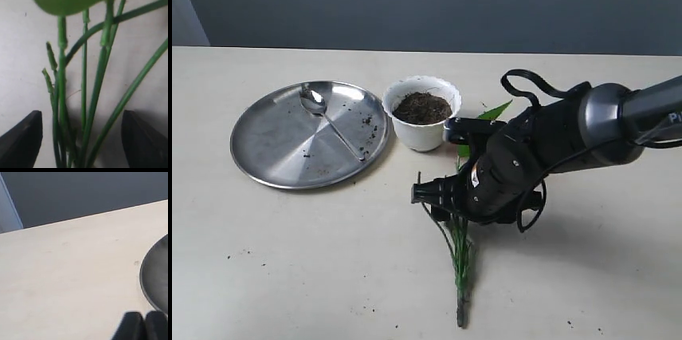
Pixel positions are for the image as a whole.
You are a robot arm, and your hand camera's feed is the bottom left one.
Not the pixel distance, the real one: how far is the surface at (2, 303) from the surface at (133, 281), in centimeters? 19.4 cm
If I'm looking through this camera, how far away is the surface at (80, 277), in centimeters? 55.0 cm
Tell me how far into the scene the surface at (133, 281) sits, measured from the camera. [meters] 0.502 m
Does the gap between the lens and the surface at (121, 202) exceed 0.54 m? Yes
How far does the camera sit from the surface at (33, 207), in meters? 1.138 m
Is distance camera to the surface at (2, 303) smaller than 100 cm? Yes
